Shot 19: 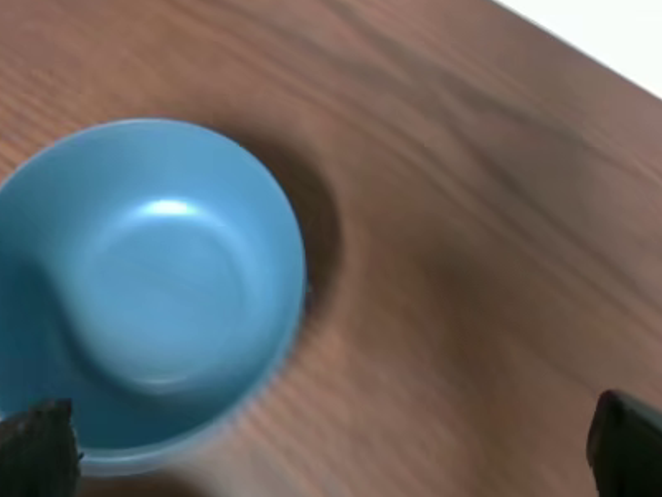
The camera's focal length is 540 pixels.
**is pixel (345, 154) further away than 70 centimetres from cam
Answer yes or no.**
no

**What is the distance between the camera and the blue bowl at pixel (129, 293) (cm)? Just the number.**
31.1

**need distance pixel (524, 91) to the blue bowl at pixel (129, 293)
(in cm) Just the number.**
29.2

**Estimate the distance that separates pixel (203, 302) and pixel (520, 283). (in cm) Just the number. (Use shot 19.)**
19.0

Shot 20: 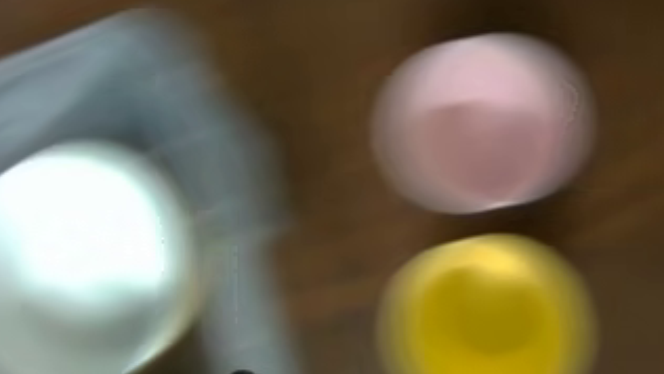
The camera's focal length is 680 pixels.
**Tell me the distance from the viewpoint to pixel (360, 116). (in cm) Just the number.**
39.1

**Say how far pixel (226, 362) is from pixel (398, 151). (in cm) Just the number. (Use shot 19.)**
17.2

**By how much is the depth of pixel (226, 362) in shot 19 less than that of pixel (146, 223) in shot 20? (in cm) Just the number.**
10.0

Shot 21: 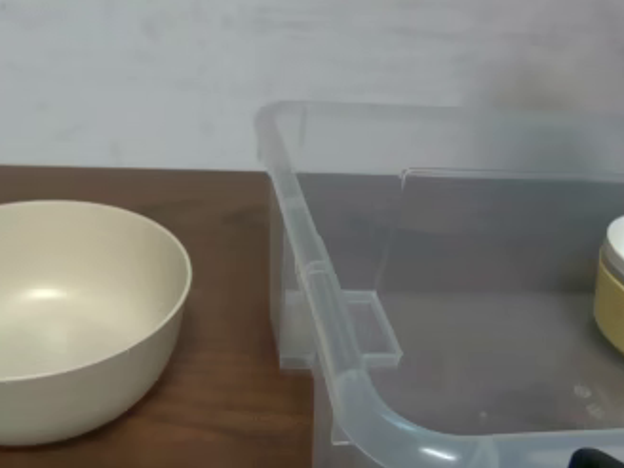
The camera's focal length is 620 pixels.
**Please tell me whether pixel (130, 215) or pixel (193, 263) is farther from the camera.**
pixel (193, 263)

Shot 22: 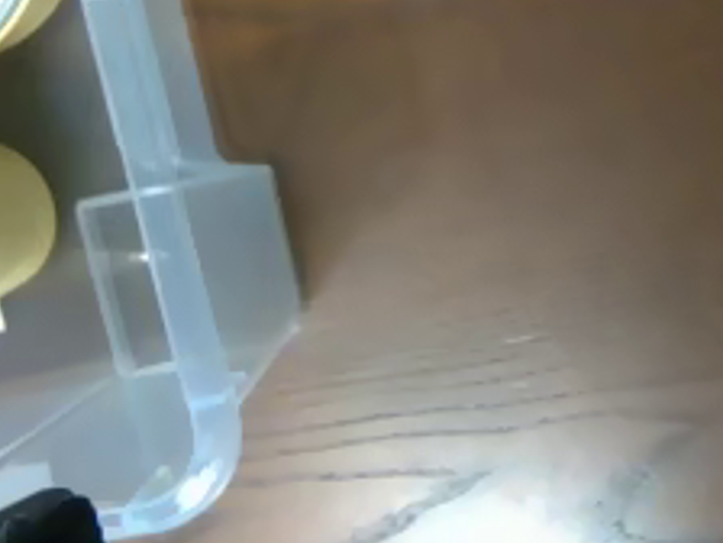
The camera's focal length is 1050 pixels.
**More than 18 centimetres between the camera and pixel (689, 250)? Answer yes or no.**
yes

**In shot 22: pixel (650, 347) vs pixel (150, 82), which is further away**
pixel (650, 347)

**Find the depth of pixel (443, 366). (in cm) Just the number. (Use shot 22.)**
41.4

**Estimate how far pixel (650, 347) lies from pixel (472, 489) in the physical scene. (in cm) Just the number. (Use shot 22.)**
9.1

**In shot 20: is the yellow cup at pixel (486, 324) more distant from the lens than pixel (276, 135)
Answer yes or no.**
no

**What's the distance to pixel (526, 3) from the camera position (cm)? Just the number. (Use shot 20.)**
37.2

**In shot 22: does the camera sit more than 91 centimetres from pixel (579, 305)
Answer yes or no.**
no

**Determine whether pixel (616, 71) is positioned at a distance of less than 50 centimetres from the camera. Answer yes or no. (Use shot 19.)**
yes

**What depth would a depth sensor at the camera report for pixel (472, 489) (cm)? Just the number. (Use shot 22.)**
42.0

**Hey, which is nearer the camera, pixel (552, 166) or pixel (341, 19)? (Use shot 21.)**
pixel (552, 166)

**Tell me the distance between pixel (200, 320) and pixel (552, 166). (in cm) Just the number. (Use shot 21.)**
24.0

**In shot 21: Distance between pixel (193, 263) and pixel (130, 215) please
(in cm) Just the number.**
9.9

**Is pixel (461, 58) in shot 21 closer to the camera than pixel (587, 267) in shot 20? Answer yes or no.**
no

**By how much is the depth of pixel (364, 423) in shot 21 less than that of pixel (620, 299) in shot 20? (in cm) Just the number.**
19.5

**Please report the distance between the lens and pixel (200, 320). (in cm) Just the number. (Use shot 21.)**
38.8

